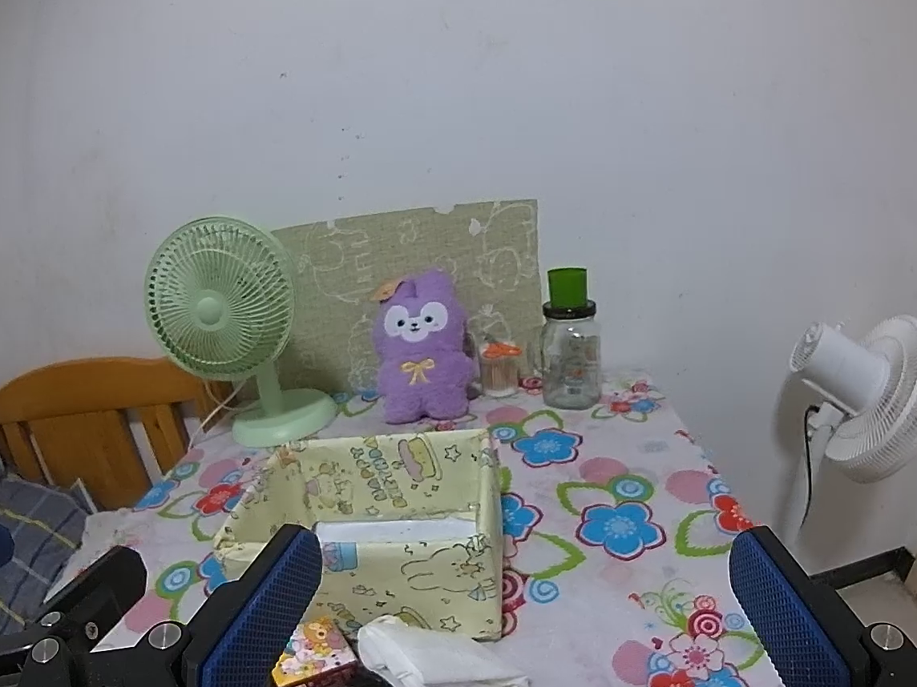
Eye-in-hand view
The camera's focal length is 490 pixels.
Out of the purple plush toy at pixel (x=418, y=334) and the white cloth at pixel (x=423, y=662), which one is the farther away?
purple plush toy
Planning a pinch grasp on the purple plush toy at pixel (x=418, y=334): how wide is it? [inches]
4.9
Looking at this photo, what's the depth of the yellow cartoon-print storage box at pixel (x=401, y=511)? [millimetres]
435
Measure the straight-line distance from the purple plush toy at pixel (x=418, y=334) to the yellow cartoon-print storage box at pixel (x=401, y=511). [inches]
11.7
